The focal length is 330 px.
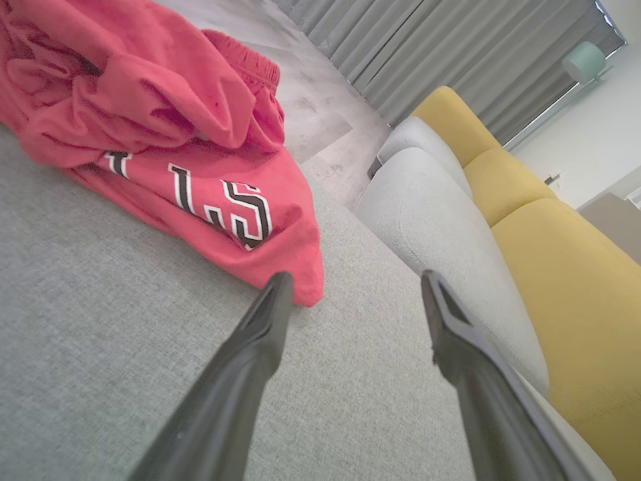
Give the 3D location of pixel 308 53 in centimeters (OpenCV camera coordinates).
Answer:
(-10.0, -157.5, 282.5)

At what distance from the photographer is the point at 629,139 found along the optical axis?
1667mm

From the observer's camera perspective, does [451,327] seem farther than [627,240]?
No

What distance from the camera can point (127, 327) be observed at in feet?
0.534

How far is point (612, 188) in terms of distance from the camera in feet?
5.038

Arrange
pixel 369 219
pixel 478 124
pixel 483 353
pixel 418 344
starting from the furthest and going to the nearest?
pixel 478 124 → pixel 369 219 → pixel 418 344 → pixel 483 353

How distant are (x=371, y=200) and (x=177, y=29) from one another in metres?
0.798

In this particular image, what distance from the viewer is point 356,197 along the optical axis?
1534 millimetres

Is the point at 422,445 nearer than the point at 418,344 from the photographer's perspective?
Yes

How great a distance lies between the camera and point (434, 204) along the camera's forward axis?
34.05 inches

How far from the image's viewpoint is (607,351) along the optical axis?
685 millimetres

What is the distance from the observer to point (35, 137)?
16.5cm

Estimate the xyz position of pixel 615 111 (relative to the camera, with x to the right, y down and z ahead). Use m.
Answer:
(2.004, -0.892, 2.003)

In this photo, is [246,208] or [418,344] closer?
[246,208]

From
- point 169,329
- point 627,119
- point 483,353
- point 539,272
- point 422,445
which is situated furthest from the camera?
point 627,119

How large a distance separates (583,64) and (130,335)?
11.340 feet

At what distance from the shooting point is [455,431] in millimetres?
256

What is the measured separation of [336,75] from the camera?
10.113 feet

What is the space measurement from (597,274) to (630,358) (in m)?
0.321

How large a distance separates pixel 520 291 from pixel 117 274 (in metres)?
1.208

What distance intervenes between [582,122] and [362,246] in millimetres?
2848

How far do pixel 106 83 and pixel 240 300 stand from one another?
0.435ft

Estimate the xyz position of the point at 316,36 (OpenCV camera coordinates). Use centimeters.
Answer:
(-3.9, -201.9, 330.3)
